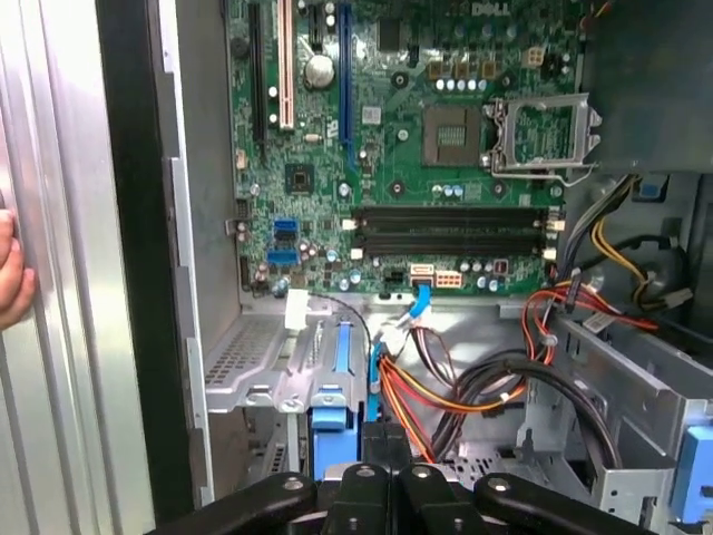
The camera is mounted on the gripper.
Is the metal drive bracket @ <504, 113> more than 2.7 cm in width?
yes

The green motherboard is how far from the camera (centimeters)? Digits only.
31.8

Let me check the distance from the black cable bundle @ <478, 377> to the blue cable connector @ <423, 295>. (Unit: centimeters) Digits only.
7.8

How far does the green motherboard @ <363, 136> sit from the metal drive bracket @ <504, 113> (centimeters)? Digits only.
10.0

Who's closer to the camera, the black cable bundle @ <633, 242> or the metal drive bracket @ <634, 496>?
metal drive bracket

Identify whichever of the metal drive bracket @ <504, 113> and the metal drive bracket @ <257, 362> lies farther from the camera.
metal drive bracket @ <504, 113>

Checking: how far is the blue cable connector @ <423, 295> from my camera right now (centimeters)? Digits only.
30.4

